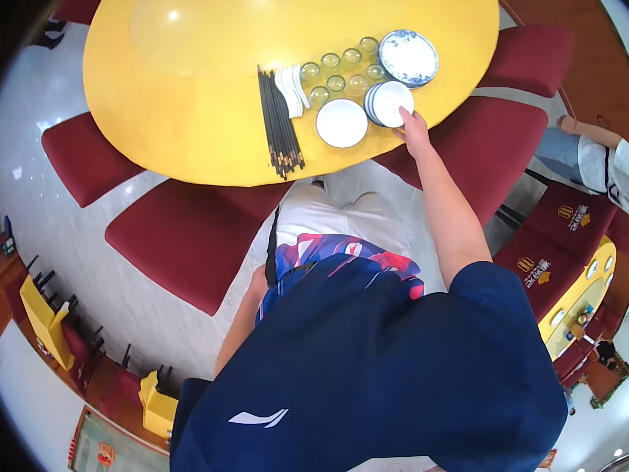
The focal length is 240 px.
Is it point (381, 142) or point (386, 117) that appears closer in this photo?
point (386, 117)

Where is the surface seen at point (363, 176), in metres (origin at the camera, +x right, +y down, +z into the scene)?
(0.288, -0.361, 1.401)

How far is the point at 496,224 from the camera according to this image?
58.16 inches

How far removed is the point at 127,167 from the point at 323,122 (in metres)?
0.739

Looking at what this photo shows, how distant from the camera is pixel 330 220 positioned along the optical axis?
22.91 inches

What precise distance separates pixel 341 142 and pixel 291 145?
0.147 metres

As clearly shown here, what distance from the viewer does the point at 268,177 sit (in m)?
0.630

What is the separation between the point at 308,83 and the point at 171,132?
42.1 centimetres

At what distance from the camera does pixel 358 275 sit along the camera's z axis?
0.374 m

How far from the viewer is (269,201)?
2.969 feet

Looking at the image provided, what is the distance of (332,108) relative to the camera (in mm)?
470

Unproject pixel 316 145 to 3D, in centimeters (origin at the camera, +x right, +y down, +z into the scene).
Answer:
(0.2, -23.6, 59.9)

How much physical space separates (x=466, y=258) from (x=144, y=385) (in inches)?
113.19

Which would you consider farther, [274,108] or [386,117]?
[274,108]

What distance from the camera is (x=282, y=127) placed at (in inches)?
22.52

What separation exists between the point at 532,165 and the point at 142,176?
271.0cm

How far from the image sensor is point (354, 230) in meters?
0.564

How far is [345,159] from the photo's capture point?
0.616 m

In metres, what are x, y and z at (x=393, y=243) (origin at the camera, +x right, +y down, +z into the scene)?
(0.197, 0.018, 0.582)

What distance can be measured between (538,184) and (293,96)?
211.5 cm
